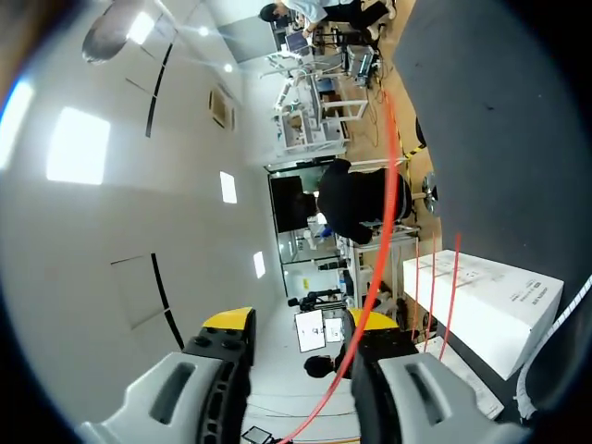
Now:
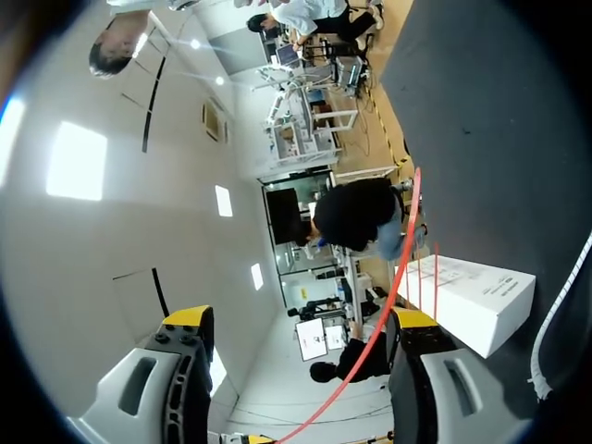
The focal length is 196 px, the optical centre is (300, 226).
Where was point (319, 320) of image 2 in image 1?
[319, 311]
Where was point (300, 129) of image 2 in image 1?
[308, 118]
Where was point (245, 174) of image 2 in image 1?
[251, 161]
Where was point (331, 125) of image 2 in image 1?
[340, 114]
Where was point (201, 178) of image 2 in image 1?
[205, 165]
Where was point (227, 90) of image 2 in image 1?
[235, 77]
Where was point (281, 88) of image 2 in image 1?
[290, 75]
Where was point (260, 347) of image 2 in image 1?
[259, 336]
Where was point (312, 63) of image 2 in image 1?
[322, 51]
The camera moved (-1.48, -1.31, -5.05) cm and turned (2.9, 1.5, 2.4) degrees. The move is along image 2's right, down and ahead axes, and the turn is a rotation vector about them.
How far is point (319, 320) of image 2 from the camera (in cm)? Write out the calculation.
In image 1: (319, 311)
Lens distortion: too large to triangulate
Depth ≈ 228.5 cm
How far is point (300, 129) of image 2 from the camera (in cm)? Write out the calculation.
In image 1: (308, 118)
Lens distortion: too large to triangulate
Depth ≈ 428.3 cm
